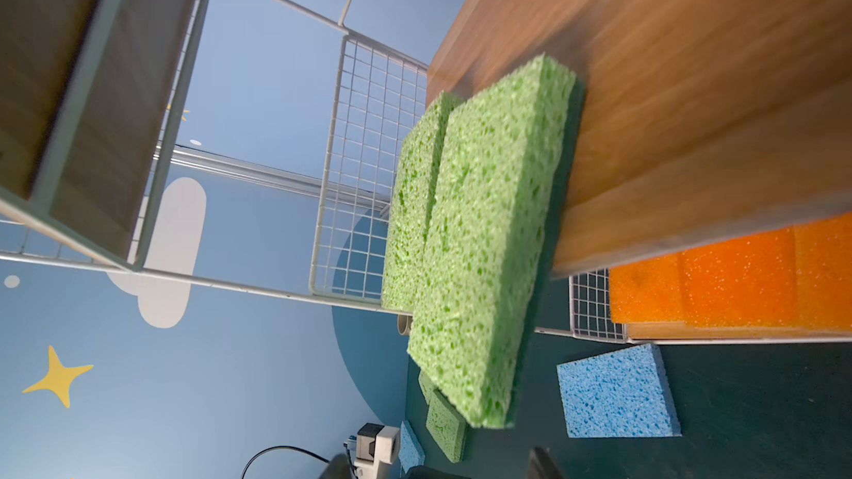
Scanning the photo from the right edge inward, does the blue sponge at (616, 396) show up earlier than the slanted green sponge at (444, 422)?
yes
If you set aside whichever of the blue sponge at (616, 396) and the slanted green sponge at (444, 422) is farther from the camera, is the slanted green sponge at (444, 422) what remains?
no
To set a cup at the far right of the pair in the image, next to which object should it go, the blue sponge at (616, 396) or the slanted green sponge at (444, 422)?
the blue sponge
